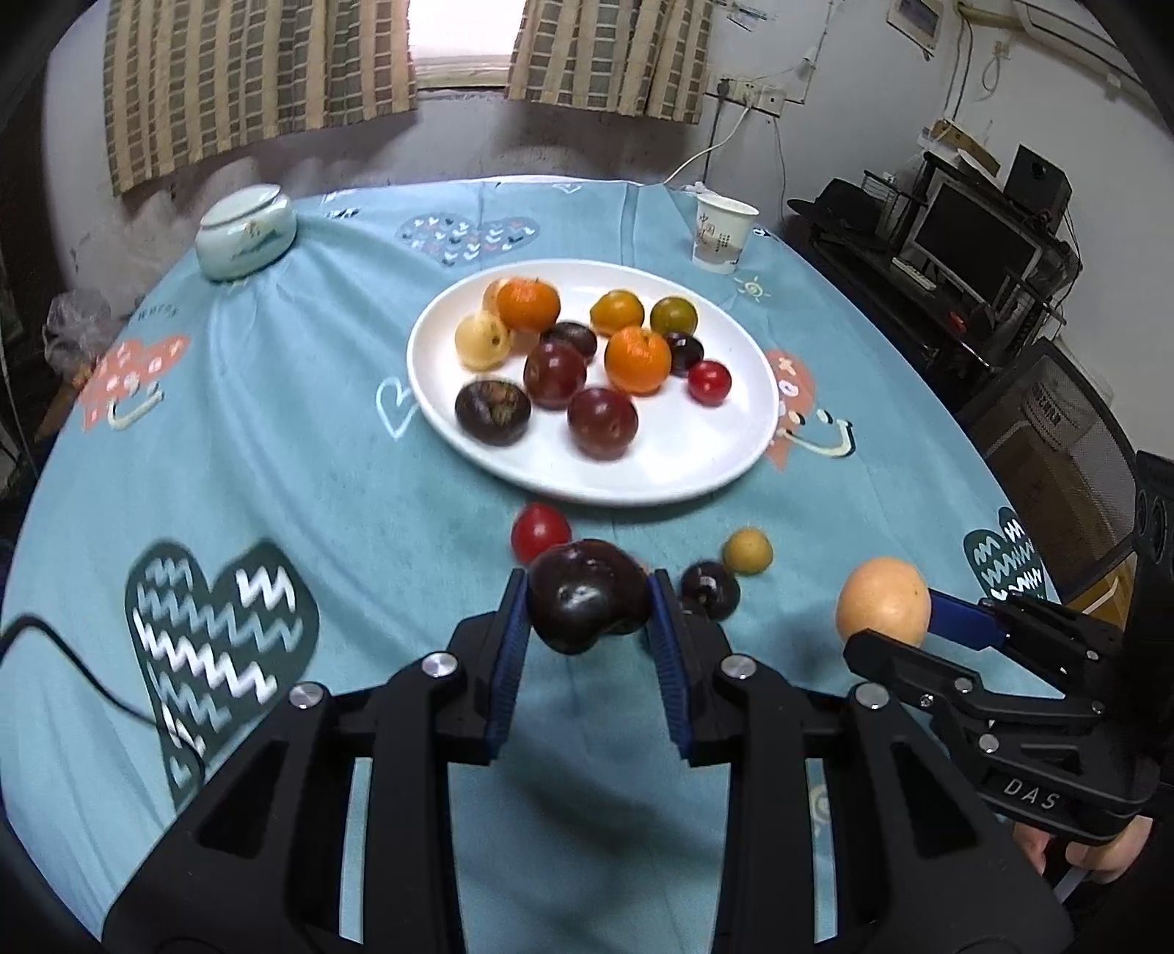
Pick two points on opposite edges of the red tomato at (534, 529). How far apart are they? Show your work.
Real span ≈ 2.9 cm
Opposite edges: (511, 543), (562, 515)
Span in the image = √((562 − 511)² + (543 − 515)²) = 58 px
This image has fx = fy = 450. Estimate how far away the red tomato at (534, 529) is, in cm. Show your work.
Depth = focal length × real span / span in the image = 450 × 2.9 / 58 = 22.5 cm
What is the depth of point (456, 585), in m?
0.21
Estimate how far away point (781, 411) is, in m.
0.34
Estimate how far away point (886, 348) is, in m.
0.43
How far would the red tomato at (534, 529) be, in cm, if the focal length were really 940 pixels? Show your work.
Depth = focal length × real span / span in the image = 940 × 2.9 / 58 = 47.0 cm
